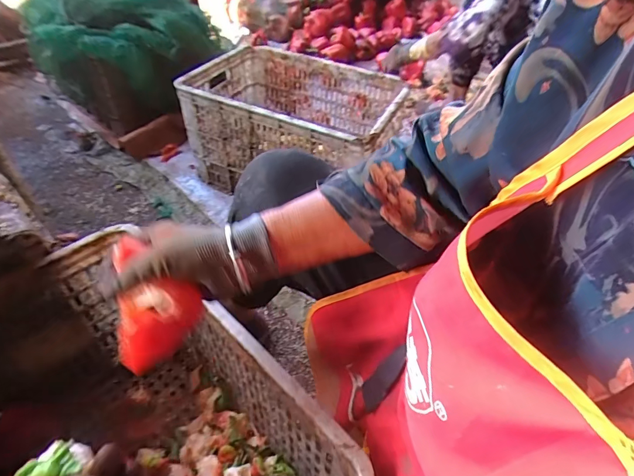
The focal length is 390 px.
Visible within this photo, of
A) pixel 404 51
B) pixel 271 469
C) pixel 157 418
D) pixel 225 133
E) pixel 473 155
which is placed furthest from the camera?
pixel 404 51

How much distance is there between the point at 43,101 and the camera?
1.446m

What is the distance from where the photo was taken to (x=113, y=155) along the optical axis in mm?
1213

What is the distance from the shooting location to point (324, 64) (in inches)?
43.54

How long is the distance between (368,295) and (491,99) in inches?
8.87

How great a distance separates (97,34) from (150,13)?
6.58 inches

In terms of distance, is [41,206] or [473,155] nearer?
[473,155]

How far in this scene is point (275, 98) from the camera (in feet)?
4.134

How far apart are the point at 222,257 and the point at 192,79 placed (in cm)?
81.8

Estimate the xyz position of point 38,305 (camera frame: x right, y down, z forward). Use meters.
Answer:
(-0.411, 0.100, 0.582)

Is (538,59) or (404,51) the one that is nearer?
(538,59)

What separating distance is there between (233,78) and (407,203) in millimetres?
980

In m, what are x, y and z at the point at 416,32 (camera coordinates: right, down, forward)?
(0.506, -1.047, 2.006)

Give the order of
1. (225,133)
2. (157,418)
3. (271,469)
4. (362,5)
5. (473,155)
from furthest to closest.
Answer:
(362,5)
(225,133)
(157,418)
(271,469)
(473,155)

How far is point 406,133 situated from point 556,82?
1185 millimetres

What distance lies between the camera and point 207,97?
943 mm

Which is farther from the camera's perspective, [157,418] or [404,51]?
[404,51]

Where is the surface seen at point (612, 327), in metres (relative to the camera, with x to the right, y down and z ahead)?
(0.130, 0.040, 0.173)

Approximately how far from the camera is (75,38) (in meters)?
1.031

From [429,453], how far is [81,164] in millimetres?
1278

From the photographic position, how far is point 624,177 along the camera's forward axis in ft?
0.608

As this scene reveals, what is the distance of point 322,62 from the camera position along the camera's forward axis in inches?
43.65

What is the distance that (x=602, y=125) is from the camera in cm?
19.3
